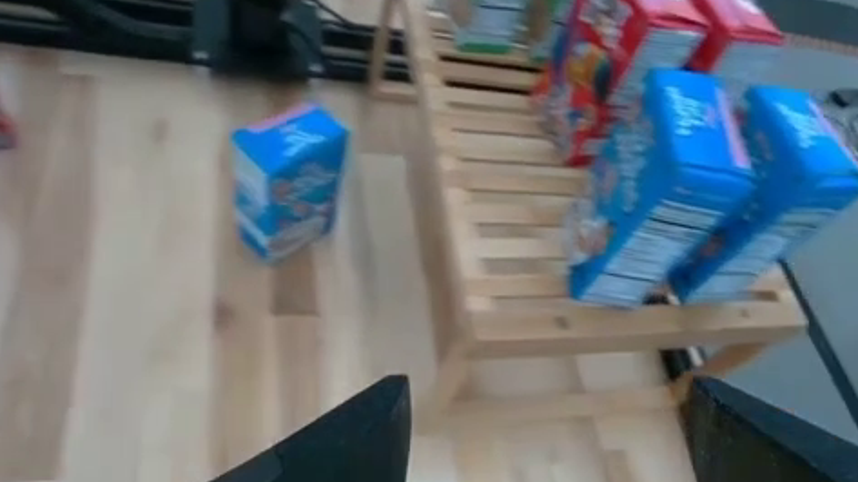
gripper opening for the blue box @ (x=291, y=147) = 3.0 in
